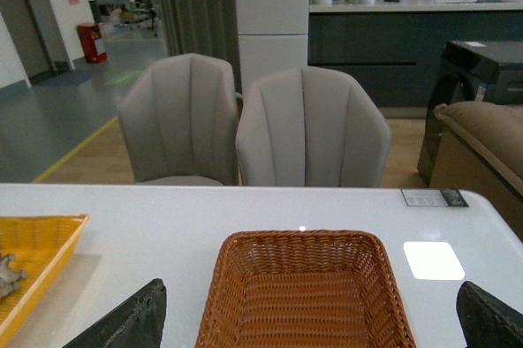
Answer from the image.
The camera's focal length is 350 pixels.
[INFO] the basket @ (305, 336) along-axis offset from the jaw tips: 24.5 cm.
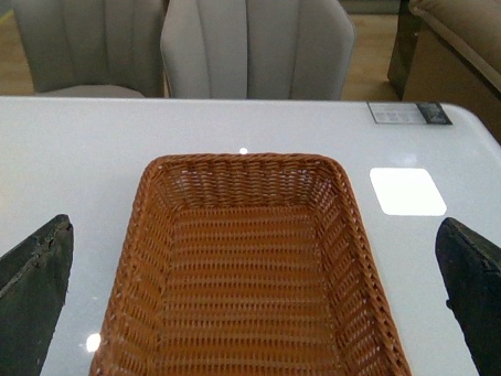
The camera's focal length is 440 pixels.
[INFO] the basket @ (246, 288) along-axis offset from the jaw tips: 24.2 cm.
